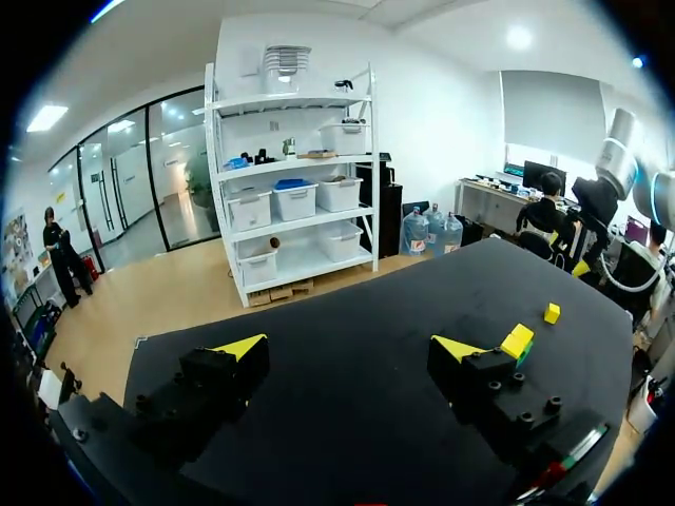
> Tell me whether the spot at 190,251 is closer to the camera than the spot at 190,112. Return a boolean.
false
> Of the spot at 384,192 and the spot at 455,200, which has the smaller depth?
the spot at 384,192
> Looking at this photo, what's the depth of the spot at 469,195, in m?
2.62 m
